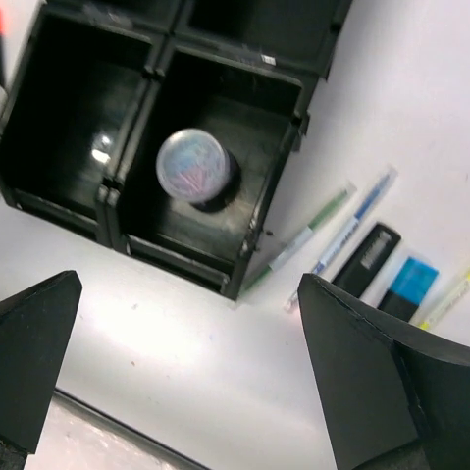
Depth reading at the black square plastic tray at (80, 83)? 38.7 centimeters.
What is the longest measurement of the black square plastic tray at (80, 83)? 17.6 centimeters.
